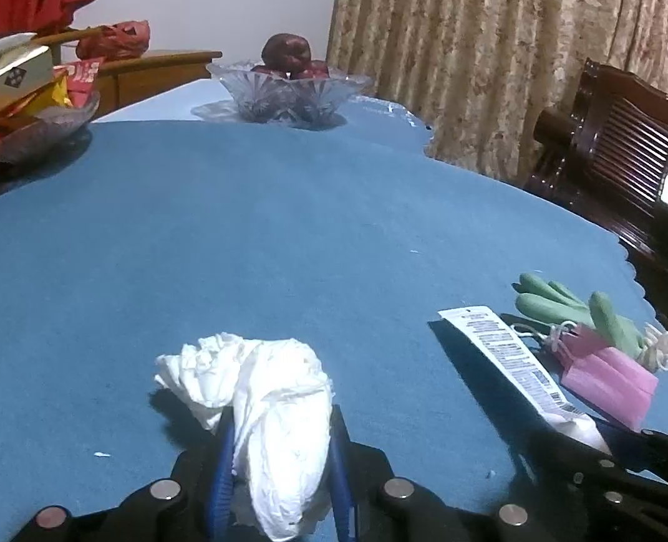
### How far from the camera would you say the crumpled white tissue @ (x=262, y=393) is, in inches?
4.2 in

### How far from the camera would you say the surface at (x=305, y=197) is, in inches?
13.7 in

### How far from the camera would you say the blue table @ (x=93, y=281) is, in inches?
8.3 in

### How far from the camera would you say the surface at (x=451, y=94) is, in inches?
77.0 in

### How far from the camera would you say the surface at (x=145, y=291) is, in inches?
8.4 in

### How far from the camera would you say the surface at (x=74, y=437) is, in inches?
5.0 in

